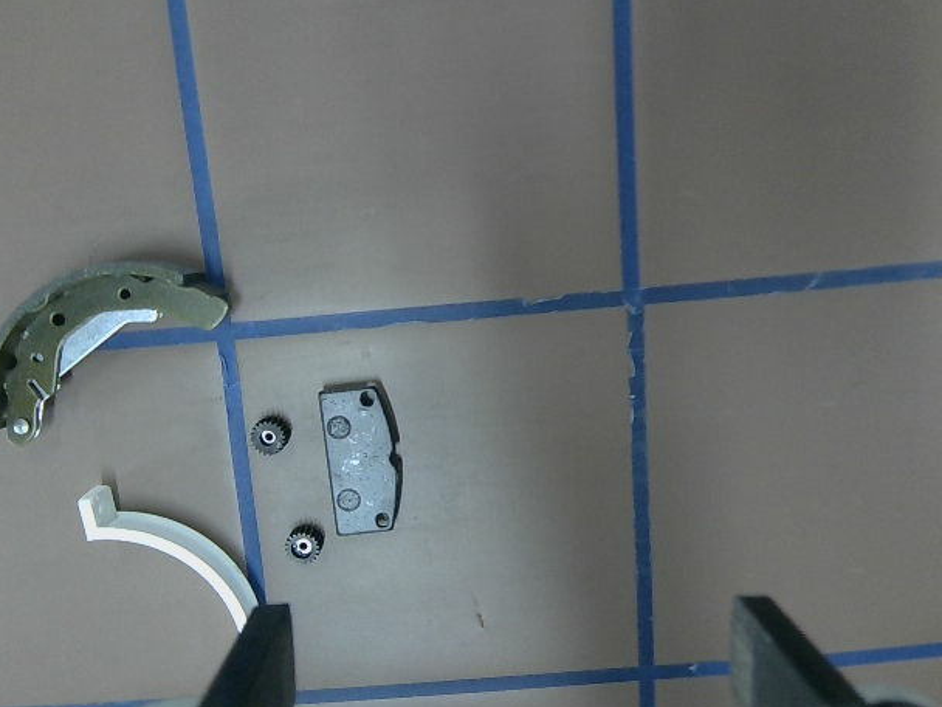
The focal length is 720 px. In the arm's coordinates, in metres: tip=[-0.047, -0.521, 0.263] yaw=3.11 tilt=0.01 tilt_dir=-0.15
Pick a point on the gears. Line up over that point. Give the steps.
Gears: pixel (270, 436)
Going straight down, the gripper lands at: (479, 403)
Offset right in the image ≈ -0.125 m
Offset up in the image ≈ -0.017 m
Image right, in the arm's axes = (cos(yaw), sin(yaw)) = (cos(3.11), sin(3.11)) = (-1.000, 0.032)
Image up, in the arm's axes = (-sin(yaw), cos(yaw)) = (-0.032, -1.000)
Move = offset right * image right + offset up * image up = -0.125 * (-1.000, 0.032) + (-0.017) * (-0.032, -1.000) = (0.126, 0.013) m
New position = tip + move = (-0.047, -0.521) + (0.126, 0.013) = (0.079, -0.508) m
Distance to move = sqrt(0.126^2 + 0.013^2) = 0.127 m
Lined up already (within 0.02 m)? 0.127 >= 0.02, so no
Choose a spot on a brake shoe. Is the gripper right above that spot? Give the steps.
Brake shoe: pixel (81, 332)
Going straight down, the gripper lands at: (479, 403)
Offset right in the image ≈ -0.226 m
Offset up in the image ≈ 0.048 m
Image right, in the arm's axes = (cos(yaw), sin(yaw)) = (cos(3.11), sin(3.11)) = (-1.000, 0.032)
Image up, in the arm's axes = (-sin(yaw), cos(yaw)) = (-0.032, -1.000)
Move = offset right * image right + offset up * image up = -0.226 * (-1.000, 0.032) + 0.048 * (-0.032, -1.000) = (0.224, -0.055) m
New position = tip + move = (-0.047, -0.521) + (0.224, -0.055) = (0.177, -0.576) m
Distance to move = sqrt(0.224^2 + (-0.055)^2) = 0.231 m
Lined up (within 0.02 m)? 0.231 >= 0.02, so no
